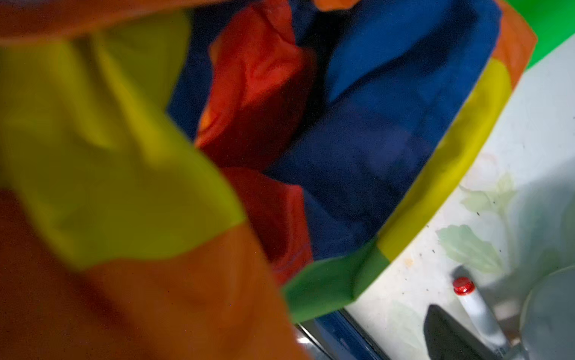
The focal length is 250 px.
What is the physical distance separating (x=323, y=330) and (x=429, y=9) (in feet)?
0.660

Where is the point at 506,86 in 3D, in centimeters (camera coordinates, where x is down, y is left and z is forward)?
(-3.1, -7.8, 8.7)

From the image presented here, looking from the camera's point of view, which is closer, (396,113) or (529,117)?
(396,113)

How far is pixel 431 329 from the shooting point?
0.087 metres

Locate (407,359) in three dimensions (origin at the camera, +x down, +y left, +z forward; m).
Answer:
(0.141, -0.101, 0.215)

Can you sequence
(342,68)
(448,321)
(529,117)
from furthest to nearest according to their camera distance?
(529,117)
(342,68)
(448,321)

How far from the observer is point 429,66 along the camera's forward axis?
9.2 cm

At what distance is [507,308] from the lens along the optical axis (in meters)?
0.195

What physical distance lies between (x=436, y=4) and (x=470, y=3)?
0.036 ft

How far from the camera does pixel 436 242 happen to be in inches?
7.99

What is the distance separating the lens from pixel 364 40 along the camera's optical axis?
10.1cm

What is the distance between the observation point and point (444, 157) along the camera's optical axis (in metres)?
0.087

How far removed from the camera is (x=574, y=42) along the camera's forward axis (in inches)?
6.74

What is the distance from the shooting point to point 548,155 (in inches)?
7.10

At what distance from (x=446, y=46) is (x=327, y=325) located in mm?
202

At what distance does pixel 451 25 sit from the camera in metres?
0.090

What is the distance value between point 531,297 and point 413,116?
0.601 ft

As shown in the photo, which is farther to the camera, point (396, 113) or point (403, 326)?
point (403, 326)

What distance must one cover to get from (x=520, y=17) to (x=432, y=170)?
0.219 feet

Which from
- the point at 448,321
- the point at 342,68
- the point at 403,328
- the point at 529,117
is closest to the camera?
the point at 448,321

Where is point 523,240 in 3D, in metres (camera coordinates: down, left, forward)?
(0.042, -0.180, 0.188)

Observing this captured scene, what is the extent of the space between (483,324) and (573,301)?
0.060 meters

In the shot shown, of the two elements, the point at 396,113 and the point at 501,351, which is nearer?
the point at 396,113
